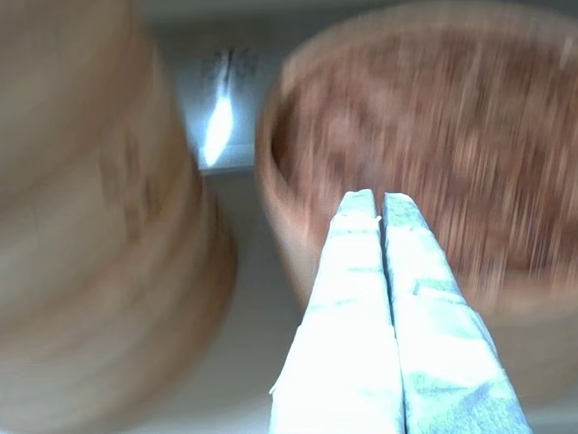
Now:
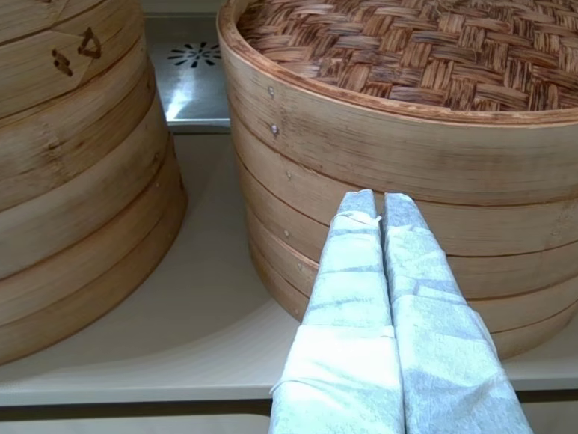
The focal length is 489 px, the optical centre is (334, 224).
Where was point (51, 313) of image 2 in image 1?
[144, 384]
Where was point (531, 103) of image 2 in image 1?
[536, 256]
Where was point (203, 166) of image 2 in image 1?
[248, 210]
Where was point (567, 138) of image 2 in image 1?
[565, 299]
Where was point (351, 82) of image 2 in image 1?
hidden
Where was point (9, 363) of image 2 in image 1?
[116, 419]
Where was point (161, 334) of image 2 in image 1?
[231, 389]
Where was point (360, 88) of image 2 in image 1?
hidden
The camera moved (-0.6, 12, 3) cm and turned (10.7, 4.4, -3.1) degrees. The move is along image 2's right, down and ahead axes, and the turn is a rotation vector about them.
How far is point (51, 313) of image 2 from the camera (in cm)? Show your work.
Match in image 1: (144, 384)
Lens distortion: small
Without the rotation = (144, 384) rotated by (-10.7, -4.4, 3.1) degrees = (69, 488)
Disparity in y = 488 - 313 = 175 px
Pixels from centre = 488 - 224 = 264 px
Depth = (focal length * move down - pixels from centre * move ahead) / disparity = (489 * 12 - 264 * 3) / 175 = (5868 - 792) / 175 = 5076 / 175 = 29.0 cm
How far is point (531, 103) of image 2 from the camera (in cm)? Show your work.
Match in image 1: (536, 256)
Lens distortion: small
Without the rotation = (536, 256) rotated by (-10.7, -4.4, 3.1) degrees = (494, 358)
Disparity in y = 358 - 103 = 255 px
Pixels from centre = 358 - 224 = 134 px
Depth = (focal length * move down - pixels from centre * move ahead) / disparity = (489 * 12 - 134 * 3) / 255 = (5868 - 402) / 255 = 5466 / 255 = 21.4 cm
